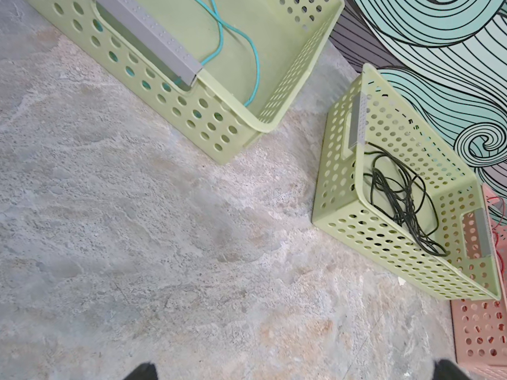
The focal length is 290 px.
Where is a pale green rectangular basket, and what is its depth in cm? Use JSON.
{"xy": [436, 273], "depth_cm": 36.8}
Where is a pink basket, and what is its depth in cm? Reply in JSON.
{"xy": [496, 347], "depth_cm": 39.2}
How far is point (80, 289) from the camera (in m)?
0.193
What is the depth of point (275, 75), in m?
0.376
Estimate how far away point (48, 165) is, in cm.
20.5
